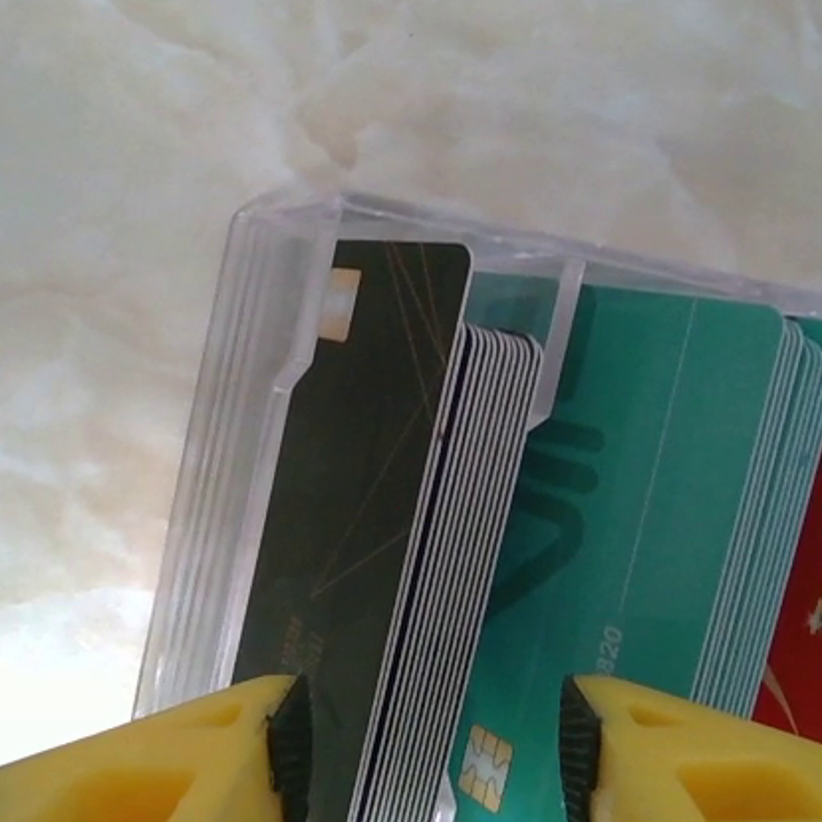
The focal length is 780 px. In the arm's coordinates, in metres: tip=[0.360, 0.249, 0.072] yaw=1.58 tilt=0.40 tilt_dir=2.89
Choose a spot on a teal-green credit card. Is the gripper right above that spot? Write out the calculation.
Teal-green credit card: pixel (642, 469)
Spot straight below the gripper: (434, 701)
Error right in the image ≈ 0.026 m
Error up in the image ≈ 0.029 m
Image right, in the arm's axes = (cos(yaw), sin(yaw)) = (cos(1.58), sin(1.58)) = (-0.009, 1.000)
Image up, in the arm's axes = (-sin(yaw), cos(yaw)) = (-1.000, -0.009)
Move = error right × image right + error up × image up = 0.026 × (-0.009, 1.000) + 0.029 × (-1.000, -0.009) = (-0.029, 0.026) m
New position = tip + move = (0.360, 0.249) + (-0.029, 0.026) = (0.331, 0.275) m
Length of the move = √((-0.029)² + 0.026²) = 0.039 m
Lined up (within 0.02 m)? 0.039 ≥ 0.02, so no
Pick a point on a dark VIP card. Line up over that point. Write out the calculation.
Dark VIP card: pixel (350, 489)
Spot straight below the gripper: (434, 701)
Error right in the image ≈ -0.011 m
Error up in the image ≈ 0.025 m
Image right, in the arm's axes = (cos(yaw), sin(yaw)) = (cos(1.58), sin(1.58)) = (-0.009, 1.000)
Image up, in the arm's axes = (-sin(yaw), cos(yaw)) = (-1.000, -0.009)
Move = error right × image right + error up × image up = -0.011 × (-0.009, 1.000) + 0.025 × (-1.000, -0.009) = (-0.025, -0.011) m
New position = tip + move = (0.360, 0.249) + (-0.025, -0.011) = (0.335, 0.238) m
Length of the move = √((-0.025)² + (-0.011)²) = 0.027 m
Lined up before moving (within 0.02 m)? 0.027 ≥ 0.02, so no
